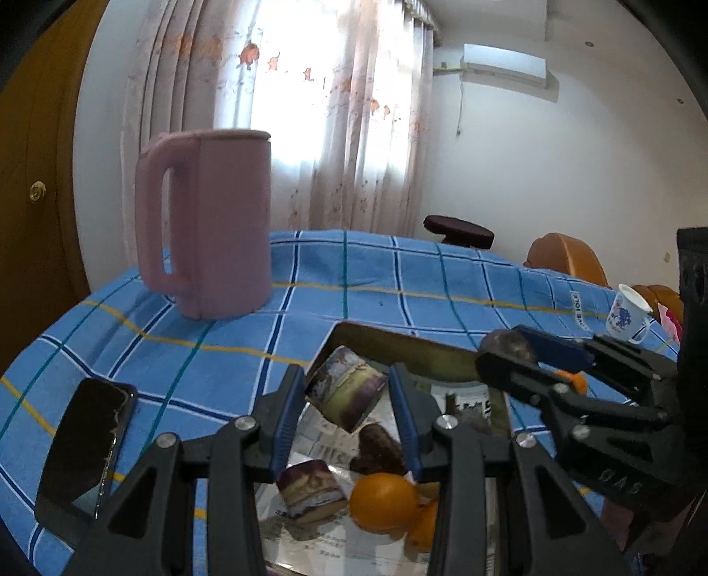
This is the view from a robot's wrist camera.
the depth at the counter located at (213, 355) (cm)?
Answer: 24cm.
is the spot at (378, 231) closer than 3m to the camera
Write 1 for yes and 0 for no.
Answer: 1
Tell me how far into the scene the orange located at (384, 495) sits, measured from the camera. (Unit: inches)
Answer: 5in.
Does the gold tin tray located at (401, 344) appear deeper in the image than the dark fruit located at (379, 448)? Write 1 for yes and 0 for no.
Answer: 1
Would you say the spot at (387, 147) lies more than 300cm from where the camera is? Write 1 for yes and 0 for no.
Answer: 0
